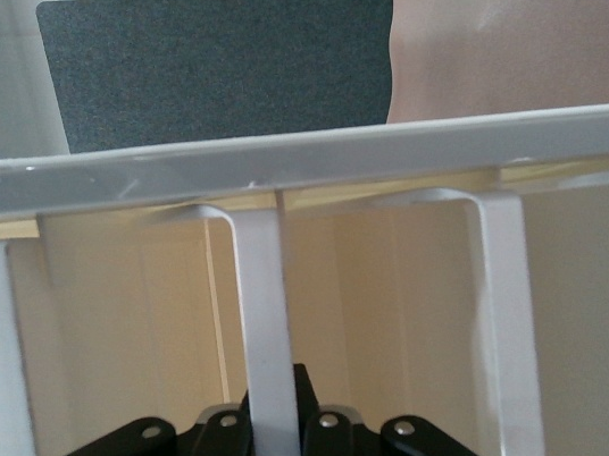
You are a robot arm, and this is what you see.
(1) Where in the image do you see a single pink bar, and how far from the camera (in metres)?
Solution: No single pink bar in view
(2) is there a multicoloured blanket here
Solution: No
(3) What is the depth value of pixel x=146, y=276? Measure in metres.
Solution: 0.179
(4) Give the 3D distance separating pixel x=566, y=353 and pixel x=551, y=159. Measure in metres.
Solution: 0.112
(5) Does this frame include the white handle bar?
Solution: Yes
